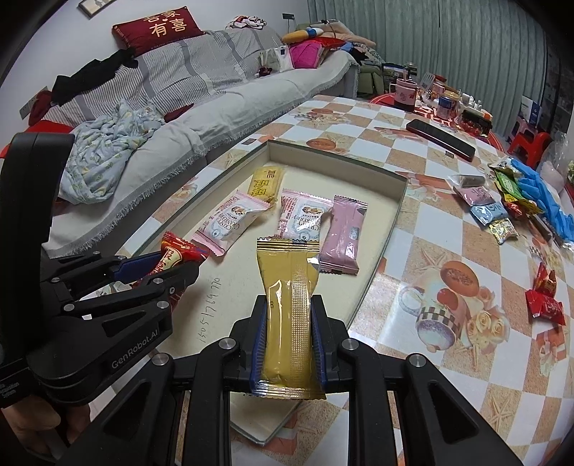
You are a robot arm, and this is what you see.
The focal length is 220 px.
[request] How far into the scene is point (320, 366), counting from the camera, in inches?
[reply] Point (320, 366) sits about 2.8 inches away.
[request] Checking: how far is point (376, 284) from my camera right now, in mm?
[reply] That's 188 millimetres.
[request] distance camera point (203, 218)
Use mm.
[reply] That's 259 millimetres.
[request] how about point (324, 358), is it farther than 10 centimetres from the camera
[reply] No
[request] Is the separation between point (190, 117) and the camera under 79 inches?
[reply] Yes
